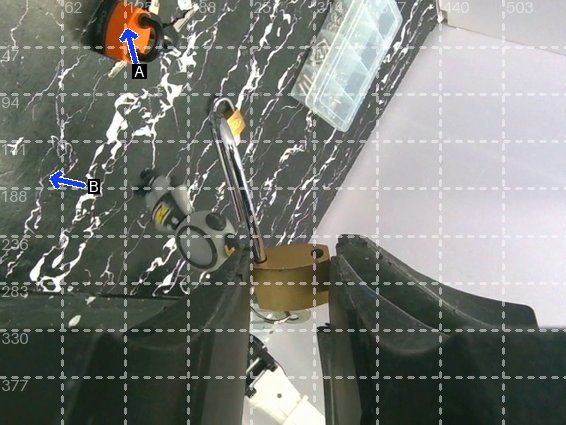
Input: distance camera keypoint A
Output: 29.5 cm
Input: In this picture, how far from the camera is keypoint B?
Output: 34.5 cm
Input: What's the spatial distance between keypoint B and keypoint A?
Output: 14.7 cm
